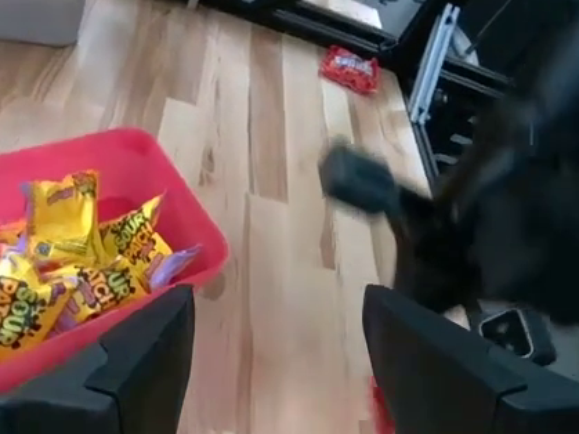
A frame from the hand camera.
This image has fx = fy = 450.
Report the point-to-point distance between point (148, 29) and point (539, 234). (in cm) Answer: 45.9 cm
Tell me how far it is between point (379, 65) and point (442, 198). (in cm) Answer: 46.9 cm
Could you estimate how far point (351, 386) is from the camera (cm)? Answer: 34.7 cm
Camera distance of point (148, 29) (cm)? Answer: 50.5 cm
Depth of point (304, 337) from the viewer (cm)? Answer: 35.5 cm
Of point (539, 234) and point (442, 198), which one is farther from the camera? Answer: point (442, 198)
